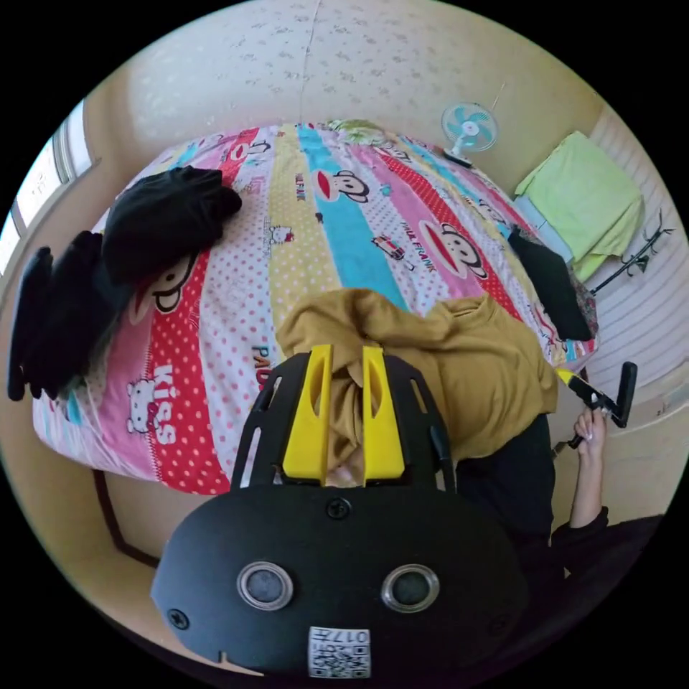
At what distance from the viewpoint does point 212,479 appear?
0.636 ft

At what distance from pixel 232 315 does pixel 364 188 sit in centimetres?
50.8

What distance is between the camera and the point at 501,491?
0.917 ft

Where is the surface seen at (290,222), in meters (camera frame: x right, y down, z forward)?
(-0.116, -0.260, 0.356)

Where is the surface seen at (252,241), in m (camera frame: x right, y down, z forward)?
(-0.173, -0.200, 0.318)

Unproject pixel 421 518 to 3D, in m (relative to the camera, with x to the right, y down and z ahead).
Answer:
(0.021, 0.046, 0.043)

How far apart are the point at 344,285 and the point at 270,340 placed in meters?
0.15

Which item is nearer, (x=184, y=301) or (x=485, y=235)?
(x=184, y=301)

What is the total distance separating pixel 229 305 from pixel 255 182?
415 mm

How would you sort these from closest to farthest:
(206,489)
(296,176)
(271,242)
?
1. (206,489)
2. (271,242)
3. (296,176)

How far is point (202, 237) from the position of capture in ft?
0.90

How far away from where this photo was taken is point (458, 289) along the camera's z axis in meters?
0.37

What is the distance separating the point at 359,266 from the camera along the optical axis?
34.2cm

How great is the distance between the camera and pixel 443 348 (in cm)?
28.4

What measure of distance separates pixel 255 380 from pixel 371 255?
0.30 metres

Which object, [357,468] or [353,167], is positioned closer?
[357,468]

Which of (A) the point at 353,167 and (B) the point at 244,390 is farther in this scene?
(A) the point at 353,167

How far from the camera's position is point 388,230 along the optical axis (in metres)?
0.41

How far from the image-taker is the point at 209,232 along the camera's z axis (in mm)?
276

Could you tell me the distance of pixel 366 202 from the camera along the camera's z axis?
442 mm

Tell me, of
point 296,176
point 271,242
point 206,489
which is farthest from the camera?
point 296,176

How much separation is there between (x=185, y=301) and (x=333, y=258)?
25.7cm

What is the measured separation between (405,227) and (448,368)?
35.5cm
